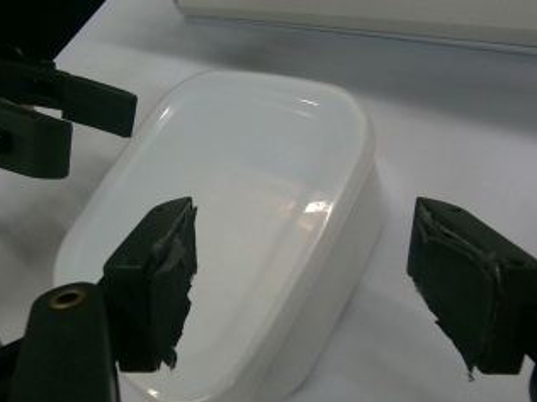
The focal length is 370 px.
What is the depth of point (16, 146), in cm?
14.2
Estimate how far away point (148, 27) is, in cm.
35.4
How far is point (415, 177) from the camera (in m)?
0.174
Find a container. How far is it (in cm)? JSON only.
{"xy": [252, 143], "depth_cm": 14.2}
